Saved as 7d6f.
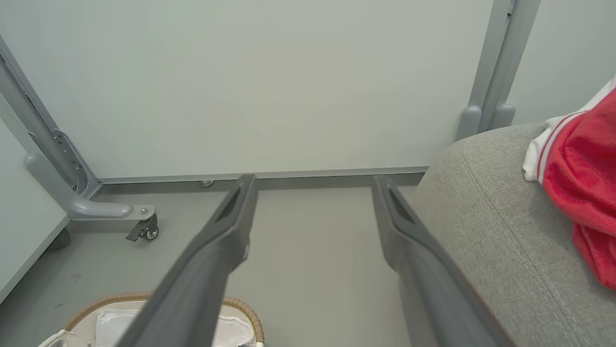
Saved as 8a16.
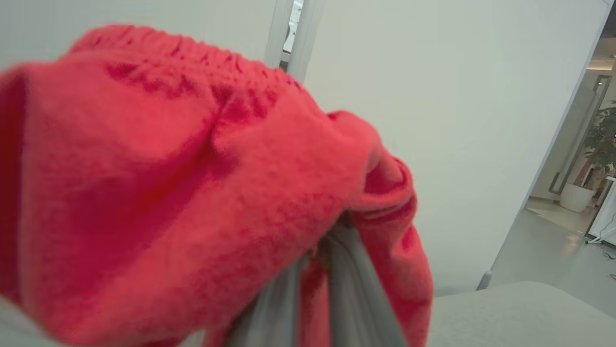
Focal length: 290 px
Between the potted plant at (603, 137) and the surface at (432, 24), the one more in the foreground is the surface at (432, 24).
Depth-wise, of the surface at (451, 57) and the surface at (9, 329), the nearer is the surface at (9, 329).
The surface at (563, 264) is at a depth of 2307 millimetres.
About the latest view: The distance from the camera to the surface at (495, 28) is 739 millimetres.
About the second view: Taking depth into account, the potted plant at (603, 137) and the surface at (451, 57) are 4333 millimetres apart.
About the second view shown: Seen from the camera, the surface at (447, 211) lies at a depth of 931 millimetres.
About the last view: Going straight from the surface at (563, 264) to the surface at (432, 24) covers 2656 millimetres.
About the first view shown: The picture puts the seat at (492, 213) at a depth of 275 millimetres.
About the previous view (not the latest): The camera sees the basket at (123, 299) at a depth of 431 millimetres.
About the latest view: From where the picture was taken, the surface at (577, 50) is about 921 millimetres away.
